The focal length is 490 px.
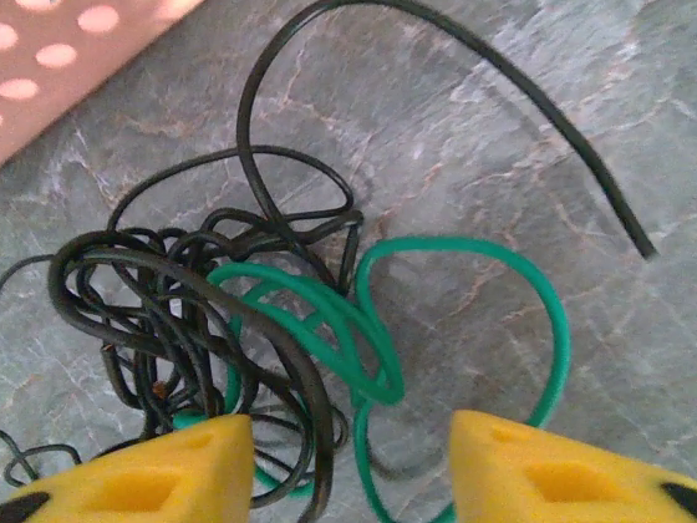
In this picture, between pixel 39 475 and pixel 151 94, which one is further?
pixel 39 475

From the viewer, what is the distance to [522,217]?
108 millimetres

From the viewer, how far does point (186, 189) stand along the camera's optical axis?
0.439 ft

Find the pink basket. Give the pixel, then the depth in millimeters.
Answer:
(19, 67), 111 millimeters

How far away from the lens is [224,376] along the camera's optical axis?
0.135m

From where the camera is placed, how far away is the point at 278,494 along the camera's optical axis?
12.1cm

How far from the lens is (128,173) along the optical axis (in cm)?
13.9

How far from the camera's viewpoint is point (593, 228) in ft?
0.339

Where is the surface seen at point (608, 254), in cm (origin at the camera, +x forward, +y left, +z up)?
(10.3, -5.5, 0.1)

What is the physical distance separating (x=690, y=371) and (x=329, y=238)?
3.30 inches

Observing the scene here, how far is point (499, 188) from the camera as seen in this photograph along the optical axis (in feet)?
0.356

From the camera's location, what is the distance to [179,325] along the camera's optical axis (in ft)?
0.341

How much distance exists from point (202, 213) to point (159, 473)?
0.076 m

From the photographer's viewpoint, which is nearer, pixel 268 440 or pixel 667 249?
pixel 667 249

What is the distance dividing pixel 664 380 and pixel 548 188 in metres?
0.047

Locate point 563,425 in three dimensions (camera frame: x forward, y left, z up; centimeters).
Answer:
(10.9, -4.8, -3.7)

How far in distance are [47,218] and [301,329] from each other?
0.097m

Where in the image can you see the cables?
[342, 343]
